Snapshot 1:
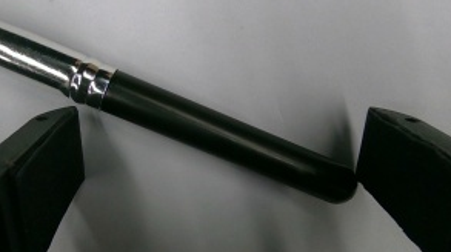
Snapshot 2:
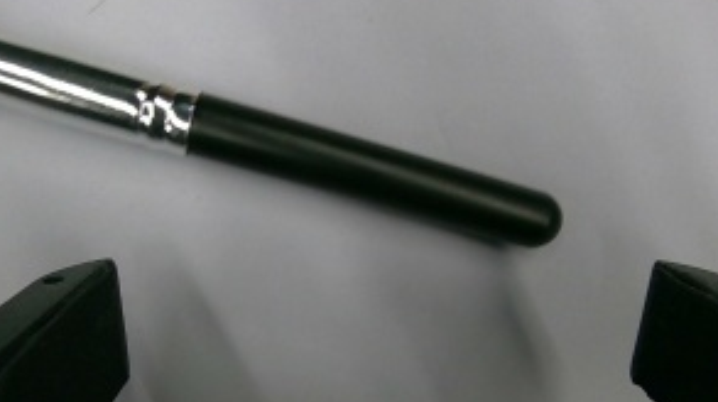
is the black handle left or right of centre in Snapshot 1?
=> Left
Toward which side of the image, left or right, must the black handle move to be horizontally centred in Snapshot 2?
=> Left
